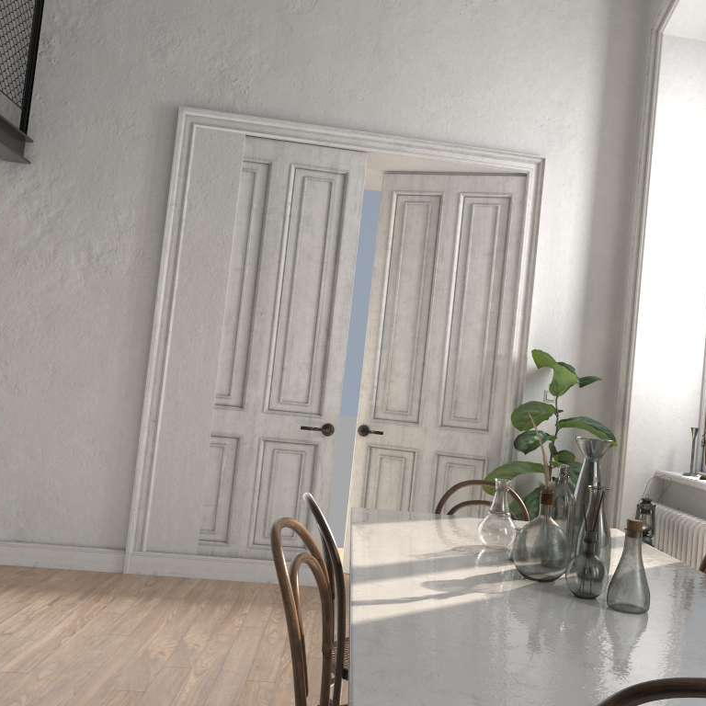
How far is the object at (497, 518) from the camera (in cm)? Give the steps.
Edges: (509, 481), (485, 545)
Actual size ≈ 22.3 cm
Size in the image = √((509 - 485)² + (545 - 481)²) = 68 px
Focal length ≈ 820 px
Distance = focal length × actual size / size in the image = 820 × 22.3 / 68 = 268.9 cm
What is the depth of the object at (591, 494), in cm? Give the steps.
Edges: (607, 439), (607, 569)
Actual size ≈ 39.9 cm
Size in the image = 569 - 439 = 130 px
Distance = focal length × actual size / size in the image = 820 × 39.9 / 130 = 251.7 cm
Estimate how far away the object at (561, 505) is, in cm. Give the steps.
Edges: (565, 464), (561, 528)
Actual size ≈ 18.9 cm
Size in the image = √((565 - 561)² + (528 - 464)²) = 64 px
Distance = focal length × actual size / size in the image = 820 × 18.9 / 64 = 242.2 cm
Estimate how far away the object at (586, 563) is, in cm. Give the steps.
Edges: (604, 489), (580, 597)
Actual size ≈ 27.9 cm
Size in the image = √((604 - 580)² + (597 - 489)²) = 111 px
Distance = focal length × actual size / size in the image = 820 × 27.9 / 111 = 206.1 cm
